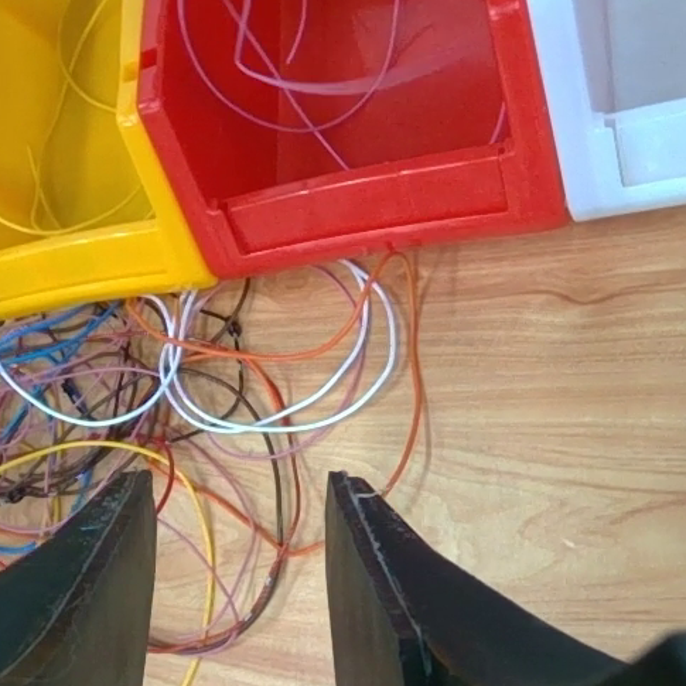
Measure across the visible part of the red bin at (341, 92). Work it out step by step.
True size ≈ 11.8 cm
Edge pixels: (140, 88), (530, 29)
Size in pixels = √((530 - 140)² + (88 - 29)²) = 394 px
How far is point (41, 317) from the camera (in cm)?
39.6
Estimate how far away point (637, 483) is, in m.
0.269
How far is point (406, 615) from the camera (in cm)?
8.7
